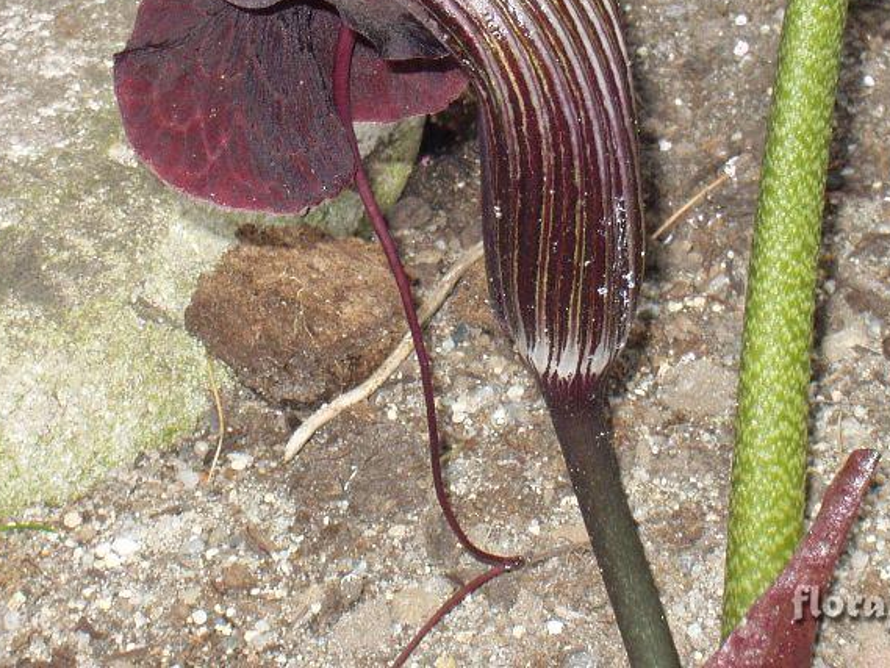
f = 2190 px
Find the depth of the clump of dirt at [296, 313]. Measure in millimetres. 518 mm
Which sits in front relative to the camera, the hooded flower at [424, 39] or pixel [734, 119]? the hooded flower at [424, 39]
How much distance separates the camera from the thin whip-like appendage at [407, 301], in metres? 0.407 m
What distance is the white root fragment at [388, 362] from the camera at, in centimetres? 52.8 cm
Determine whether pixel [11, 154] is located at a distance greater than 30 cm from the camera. yes
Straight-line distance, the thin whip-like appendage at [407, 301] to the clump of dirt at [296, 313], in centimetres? 11.5 cm
